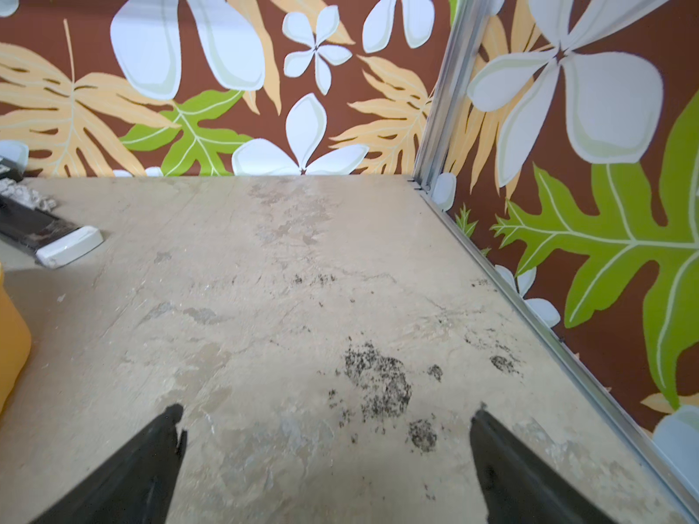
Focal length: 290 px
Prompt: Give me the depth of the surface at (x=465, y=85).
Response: Around 47.2 centimeters.

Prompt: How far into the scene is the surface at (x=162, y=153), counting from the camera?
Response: 42.6 centimeters.

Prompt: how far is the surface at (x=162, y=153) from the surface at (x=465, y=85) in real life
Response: My estimate is 47.7 centimeters.

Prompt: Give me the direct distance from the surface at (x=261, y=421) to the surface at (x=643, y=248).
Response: Straight line: 33.5 centimeters.

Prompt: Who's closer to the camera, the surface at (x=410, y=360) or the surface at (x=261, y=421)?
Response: The surface at (x=261, y=421) is closer.

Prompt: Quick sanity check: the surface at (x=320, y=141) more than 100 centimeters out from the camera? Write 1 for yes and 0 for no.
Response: 0

